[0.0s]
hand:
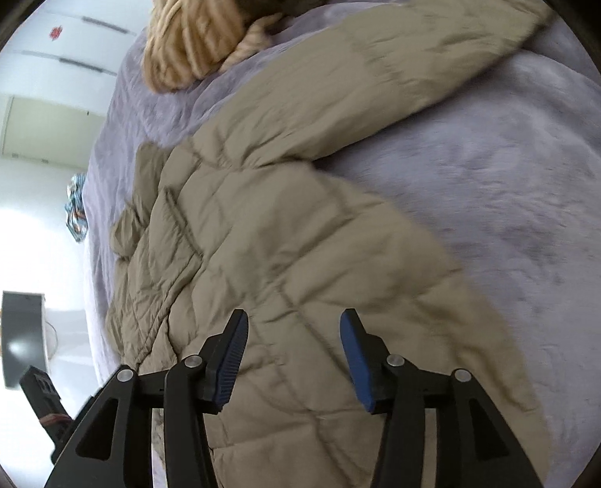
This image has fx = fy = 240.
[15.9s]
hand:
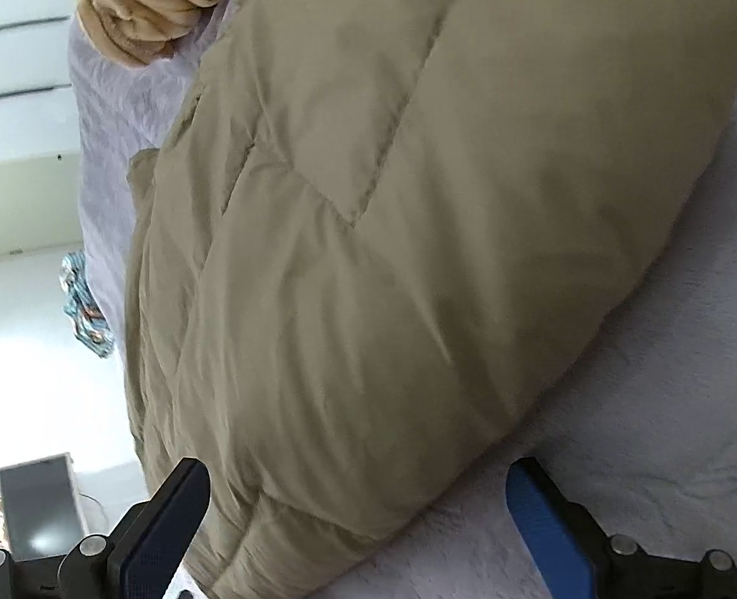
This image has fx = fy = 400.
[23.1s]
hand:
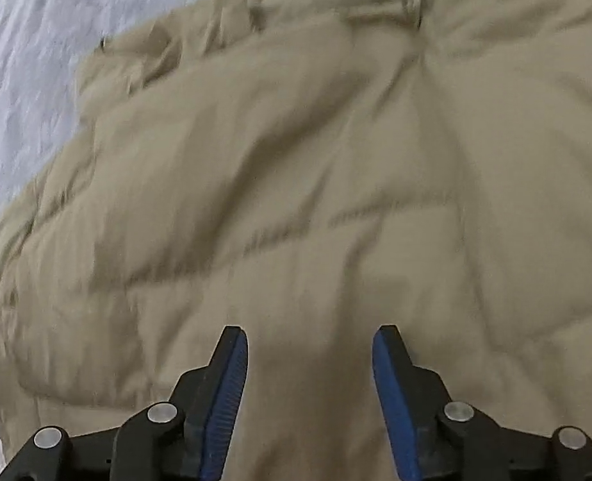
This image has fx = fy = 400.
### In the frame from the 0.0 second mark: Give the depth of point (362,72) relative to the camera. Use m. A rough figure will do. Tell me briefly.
Around 0.15 m.

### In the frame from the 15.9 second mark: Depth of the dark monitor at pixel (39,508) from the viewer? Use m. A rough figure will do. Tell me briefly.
It's 1.10 m away.

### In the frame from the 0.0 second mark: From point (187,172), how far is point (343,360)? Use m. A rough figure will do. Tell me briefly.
Looks like 0.28 m.

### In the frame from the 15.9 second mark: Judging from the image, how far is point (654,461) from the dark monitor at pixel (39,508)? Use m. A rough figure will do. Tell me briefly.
About 2.03 m, straight-line.

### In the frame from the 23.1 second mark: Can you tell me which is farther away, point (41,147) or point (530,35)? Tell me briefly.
Point (41,147), I'd say.

